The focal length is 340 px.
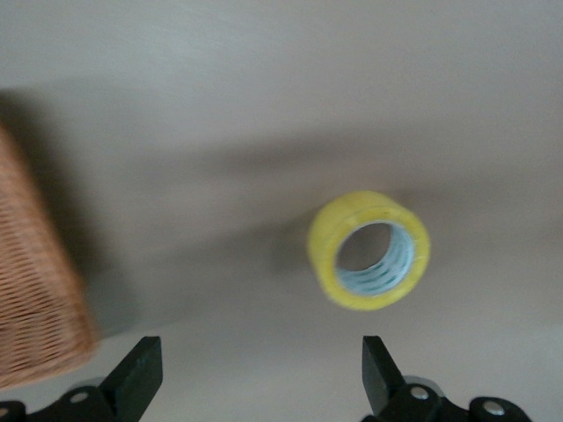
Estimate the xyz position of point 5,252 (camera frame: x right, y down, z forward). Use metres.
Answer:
(-0.236, 0.032, 0.287)

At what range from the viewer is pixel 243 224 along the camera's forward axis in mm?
332

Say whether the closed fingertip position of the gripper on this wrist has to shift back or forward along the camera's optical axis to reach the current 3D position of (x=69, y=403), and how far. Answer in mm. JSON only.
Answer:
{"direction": "back", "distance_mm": 64}

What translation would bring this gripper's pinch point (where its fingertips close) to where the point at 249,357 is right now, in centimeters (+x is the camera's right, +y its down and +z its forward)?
(-2.9, 10.0, 22.1)

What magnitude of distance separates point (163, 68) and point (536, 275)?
1.526 ft

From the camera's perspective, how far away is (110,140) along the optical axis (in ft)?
0.934

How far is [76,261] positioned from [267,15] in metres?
0.275

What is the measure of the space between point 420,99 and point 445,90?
0.025 metres

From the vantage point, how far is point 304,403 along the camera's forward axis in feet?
1.380

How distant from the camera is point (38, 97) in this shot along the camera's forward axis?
0.265m

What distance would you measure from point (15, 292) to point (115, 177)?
14.2 cm

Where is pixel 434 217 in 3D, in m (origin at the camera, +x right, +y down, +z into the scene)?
(0.159, 0.003, 0.360)

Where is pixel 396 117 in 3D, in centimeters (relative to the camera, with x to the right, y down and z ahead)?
(10.5, -9.1, 31.7)

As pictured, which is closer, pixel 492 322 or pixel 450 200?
pixel 450 200

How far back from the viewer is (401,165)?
0.335 meters

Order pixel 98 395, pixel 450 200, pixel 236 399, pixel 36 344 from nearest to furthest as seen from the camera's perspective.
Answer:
1. pixel 98 395
2. pixel 36 344
3. pixel 450 200
4. pixel 236 399

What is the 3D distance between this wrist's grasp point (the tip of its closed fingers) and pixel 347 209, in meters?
0.170

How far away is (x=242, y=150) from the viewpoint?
0.307 metres

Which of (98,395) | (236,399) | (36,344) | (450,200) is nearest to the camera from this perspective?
(98,395)

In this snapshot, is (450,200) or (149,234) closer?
(149,234)

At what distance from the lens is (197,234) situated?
1.073 feet

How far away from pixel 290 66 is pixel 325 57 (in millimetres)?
31

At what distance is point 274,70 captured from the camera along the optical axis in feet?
0.941

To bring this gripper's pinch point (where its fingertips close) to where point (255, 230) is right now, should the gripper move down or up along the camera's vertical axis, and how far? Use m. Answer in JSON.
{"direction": "up", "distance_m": 0.047}

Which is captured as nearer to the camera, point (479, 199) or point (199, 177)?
point (199, 177)

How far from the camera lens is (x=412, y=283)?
32.8 cm

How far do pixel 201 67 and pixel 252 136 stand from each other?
0.229ft
